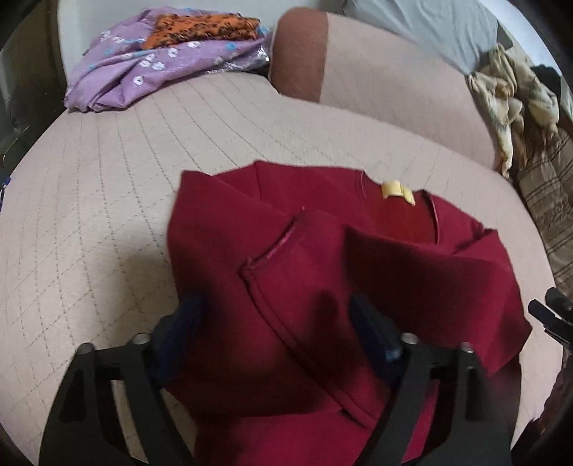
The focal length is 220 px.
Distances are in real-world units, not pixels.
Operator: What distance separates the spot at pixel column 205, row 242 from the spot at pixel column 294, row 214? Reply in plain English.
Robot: My estimate is 74 millimeters.
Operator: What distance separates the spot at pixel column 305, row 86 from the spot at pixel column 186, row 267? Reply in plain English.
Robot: My estimate is 403 millimeters.
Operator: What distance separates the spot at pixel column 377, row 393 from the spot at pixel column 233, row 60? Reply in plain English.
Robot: My estimate is 529 millimeters.
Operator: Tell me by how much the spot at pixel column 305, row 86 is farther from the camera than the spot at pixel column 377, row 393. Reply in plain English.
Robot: Approximately 258 millimeters.
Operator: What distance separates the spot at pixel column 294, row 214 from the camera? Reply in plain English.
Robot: I'd say 172 millimeters.
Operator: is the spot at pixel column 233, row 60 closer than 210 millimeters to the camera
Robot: no
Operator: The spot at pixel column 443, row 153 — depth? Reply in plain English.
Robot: Its depth is about 348 millimeters.
